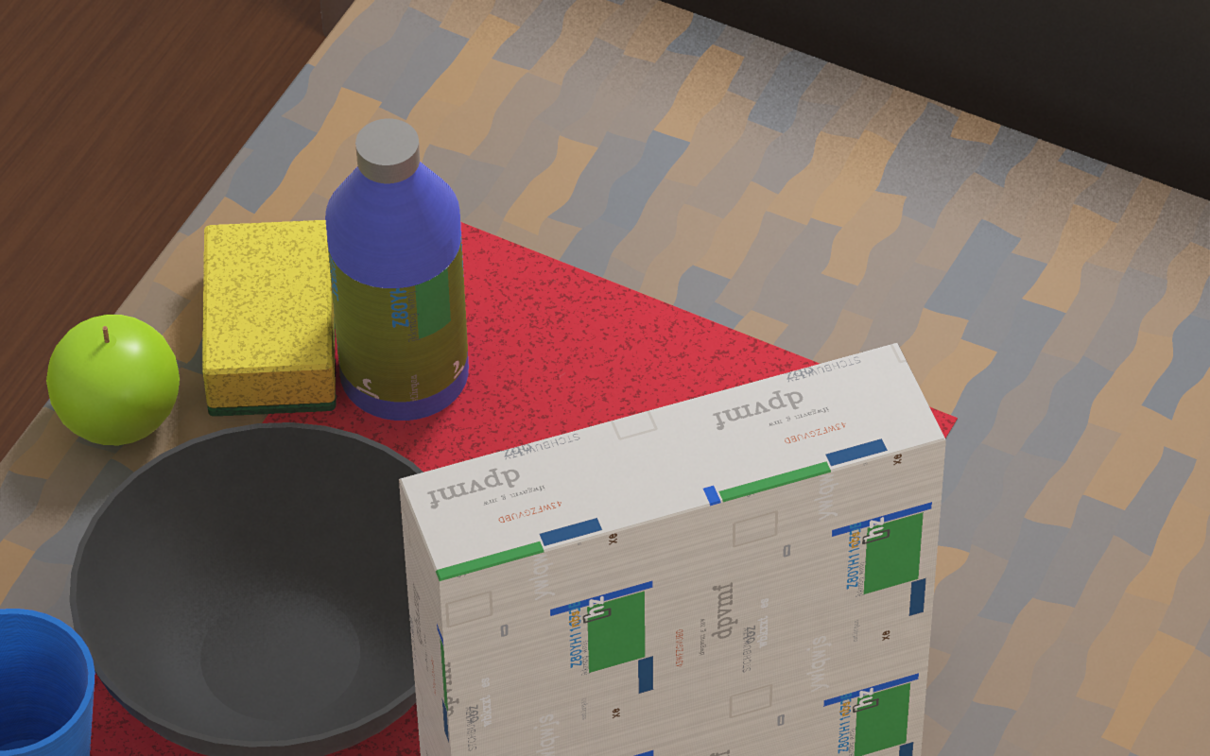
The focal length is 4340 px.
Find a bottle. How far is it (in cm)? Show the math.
Pixel: (397, 279)
Endpoints: (330, 273), (463, 265)
Size in pixels = √((463 - 330)² + (273 - 265)²) = 133 px
True size ≈ 6.5 cm
Depth = focal length × true size / size in pixels = 4340 × 6.5 / 133 = 212.1 cm
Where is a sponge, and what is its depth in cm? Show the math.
Pixel: (267, 318)
Endpoints: (203, 321), (332, 315)
Size in pixels = √((332 - 203)² + (321 - 315)²) = 129 px
True size ≈ 6.5 cm
Depth = focal length × true size / size in pixels = 4340 × 6.5 / 129 = 218.7 cm
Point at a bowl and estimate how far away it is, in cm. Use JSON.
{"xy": [253, 592], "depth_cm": 209.9}
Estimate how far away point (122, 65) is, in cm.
318.7
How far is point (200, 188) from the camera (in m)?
3.110
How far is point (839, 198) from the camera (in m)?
2.262
